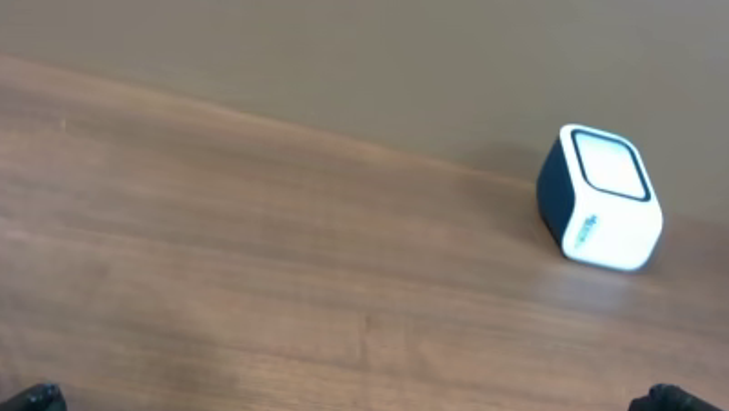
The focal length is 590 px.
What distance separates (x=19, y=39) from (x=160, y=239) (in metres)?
0.314

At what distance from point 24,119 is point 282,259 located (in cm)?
25.5

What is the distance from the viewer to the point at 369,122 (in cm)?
62.8

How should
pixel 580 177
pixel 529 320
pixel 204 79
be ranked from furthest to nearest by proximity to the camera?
pixel 204 79, pixel 580 177, pixel 529 320

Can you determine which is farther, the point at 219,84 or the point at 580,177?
the point at 219,84

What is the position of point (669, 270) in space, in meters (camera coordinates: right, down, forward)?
(0.300, 0.063, 0.580)

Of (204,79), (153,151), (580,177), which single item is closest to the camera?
(153,151)

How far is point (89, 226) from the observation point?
391 millimetres

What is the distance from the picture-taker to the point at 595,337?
1.467 feet

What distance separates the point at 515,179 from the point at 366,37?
8.99 inches

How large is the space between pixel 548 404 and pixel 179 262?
9.94 inches

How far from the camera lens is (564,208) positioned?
1.768 feet

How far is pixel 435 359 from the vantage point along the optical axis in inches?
14.83

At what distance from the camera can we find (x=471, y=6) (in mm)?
569

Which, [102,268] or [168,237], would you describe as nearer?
[102,268]

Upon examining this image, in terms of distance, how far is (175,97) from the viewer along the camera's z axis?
59.2cm

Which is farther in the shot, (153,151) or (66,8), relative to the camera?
(66,8)

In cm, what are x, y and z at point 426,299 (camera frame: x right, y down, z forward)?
(4.4, 6.8, 42.7)

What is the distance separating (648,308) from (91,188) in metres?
0.460

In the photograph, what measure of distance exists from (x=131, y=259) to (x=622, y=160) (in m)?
0.446

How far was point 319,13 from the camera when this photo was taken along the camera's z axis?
1.856 feet

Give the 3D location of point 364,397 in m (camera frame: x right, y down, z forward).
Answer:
(0.000, 0.109, 0.333)

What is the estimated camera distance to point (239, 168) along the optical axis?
50.9 cm
